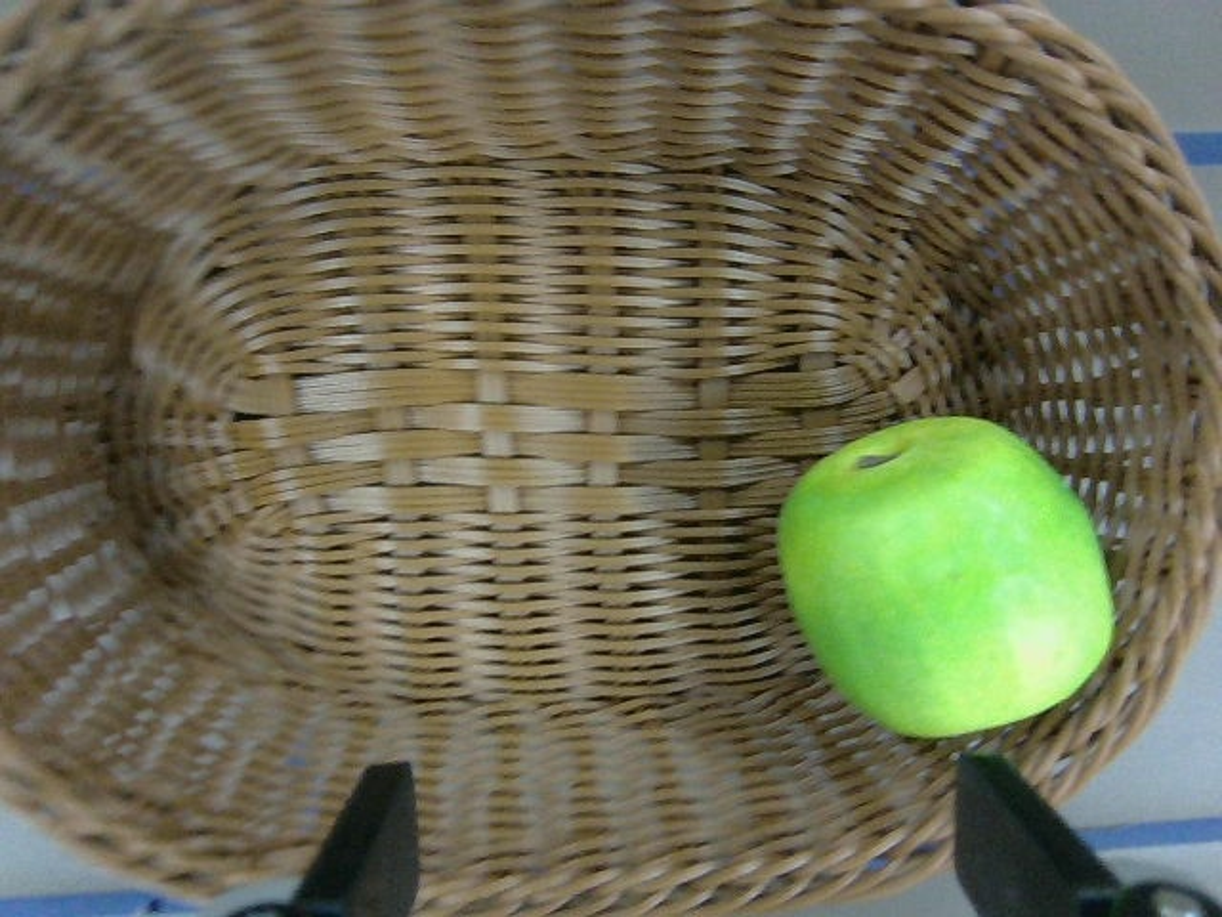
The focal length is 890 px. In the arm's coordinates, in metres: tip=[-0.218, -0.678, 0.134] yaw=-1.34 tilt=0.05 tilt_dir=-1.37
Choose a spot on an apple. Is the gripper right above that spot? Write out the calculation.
Apple: at (946, 572)
Spot straight below the gripper: (635, 598)
Offset right in the picture ≈ 0.071 m
Offset up in the picture ≈ 0.022 m
Picture right, in the arm's axes = (cos(yaw), sin(yaw)) = (cos(-1.34), sin(-1.34)) = (0.229, -0.973)
Picture up, in the arm's axes = (-sin(yaw), cos(yaw)) = (0.973, 0.229)
Move = offset right × picture right + offset up × picture up = 0.071 × (0.229, -0.973) + 0.022 × (0.973, 0.229) = (0.038, -0.064) m
New position = tip + move = (-0.218, -0.678) + (0.038, -0.064) = (-0.180, -0.742) m
Length of the move = √(0.038² + (-0.064)²) = 0.074 m
Lined up (within 0.02 m)? 0.074 ≥ 0.02, so no
